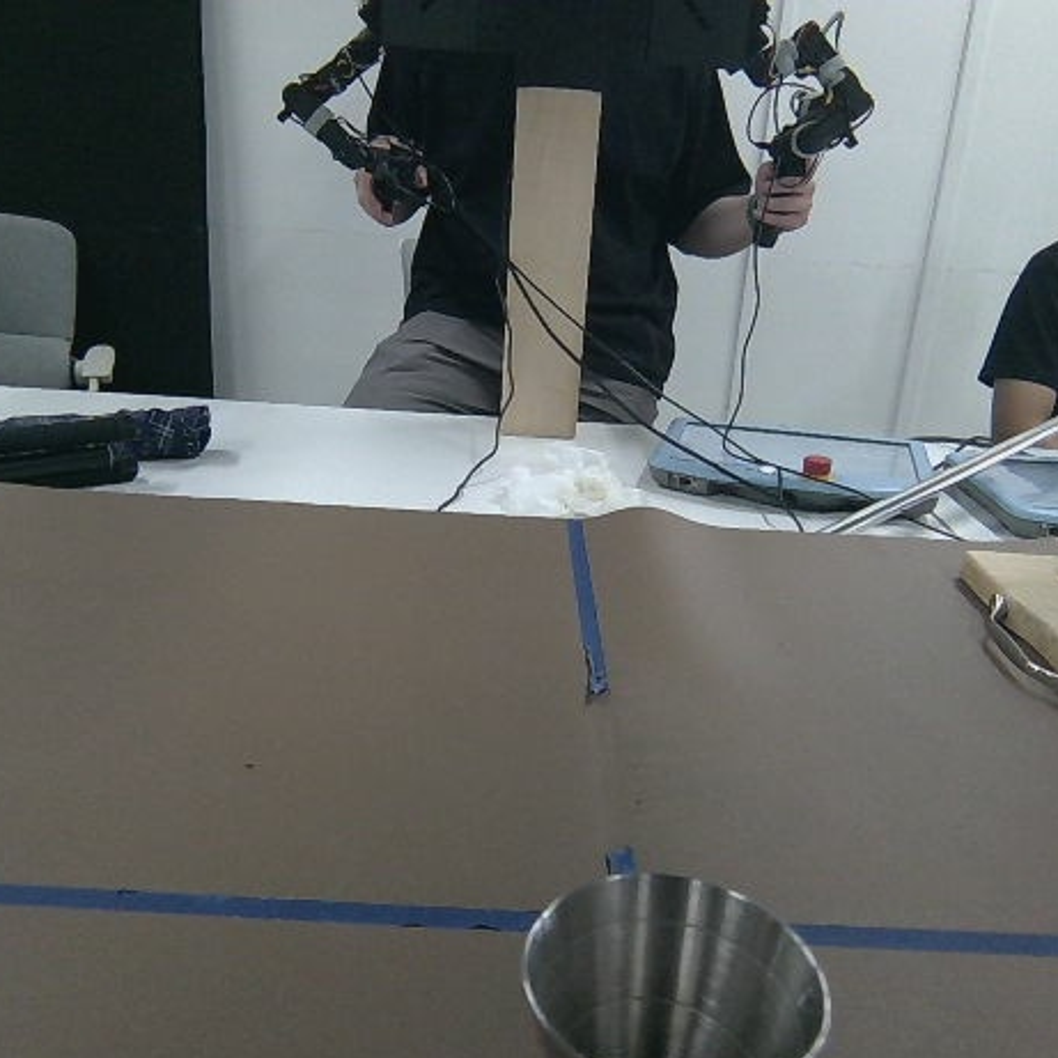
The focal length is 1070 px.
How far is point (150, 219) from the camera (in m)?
2.298
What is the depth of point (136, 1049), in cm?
29.1
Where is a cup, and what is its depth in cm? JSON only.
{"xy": [668, 988], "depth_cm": 19.1}
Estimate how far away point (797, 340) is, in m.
2.564
